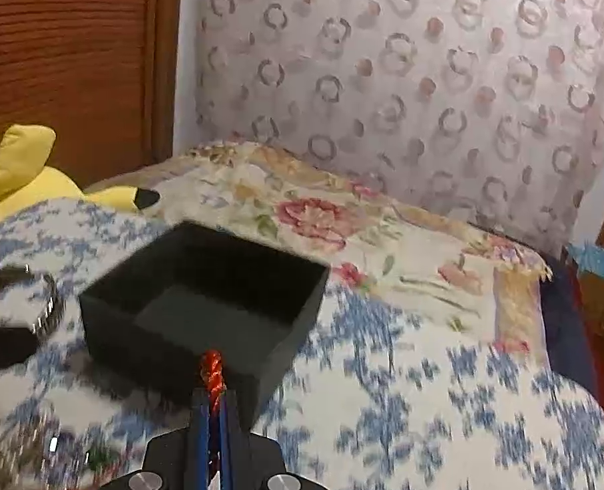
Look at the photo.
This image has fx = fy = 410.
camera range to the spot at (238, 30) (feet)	6.6
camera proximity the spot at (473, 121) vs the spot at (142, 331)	spot at (142, 331)
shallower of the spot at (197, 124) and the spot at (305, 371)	spot at (305, 371)
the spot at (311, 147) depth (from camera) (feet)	7.2
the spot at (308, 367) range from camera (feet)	0.9
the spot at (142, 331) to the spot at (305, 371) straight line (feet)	0.4
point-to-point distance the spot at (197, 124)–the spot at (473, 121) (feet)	5.1
